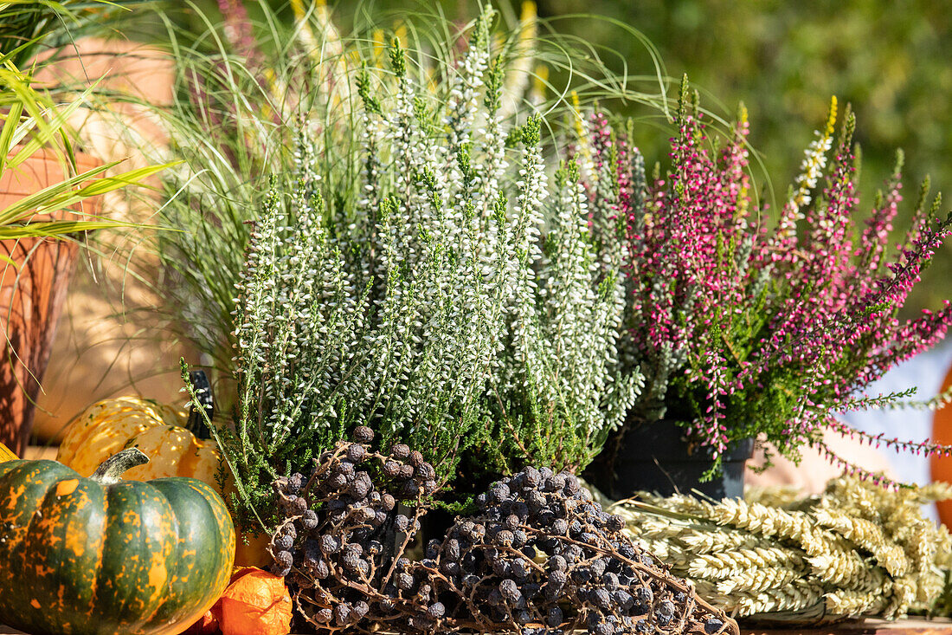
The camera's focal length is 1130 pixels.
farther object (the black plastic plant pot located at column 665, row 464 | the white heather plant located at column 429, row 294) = The black plastic plant pot
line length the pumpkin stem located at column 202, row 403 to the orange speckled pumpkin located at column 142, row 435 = 4.6 cm
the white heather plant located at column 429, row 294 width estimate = 26.9 cm
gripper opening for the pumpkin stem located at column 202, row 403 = 1.6 cm
